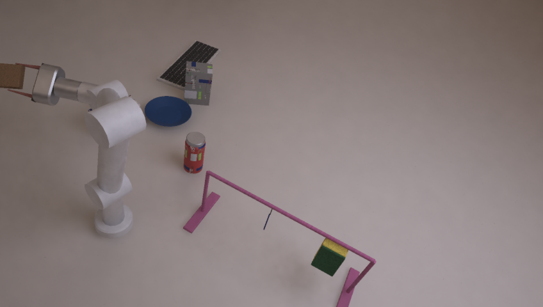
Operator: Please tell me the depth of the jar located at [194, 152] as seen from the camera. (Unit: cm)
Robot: 118.5 cm.
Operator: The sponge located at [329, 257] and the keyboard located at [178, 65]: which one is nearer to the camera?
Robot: The sponge.
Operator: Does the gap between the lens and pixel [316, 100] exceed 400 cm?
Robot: No.
